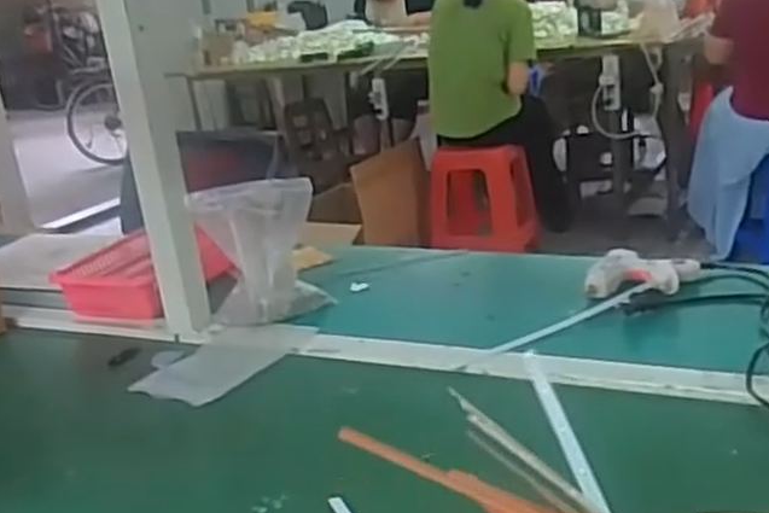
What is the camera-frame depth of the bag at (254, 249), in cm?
107.6
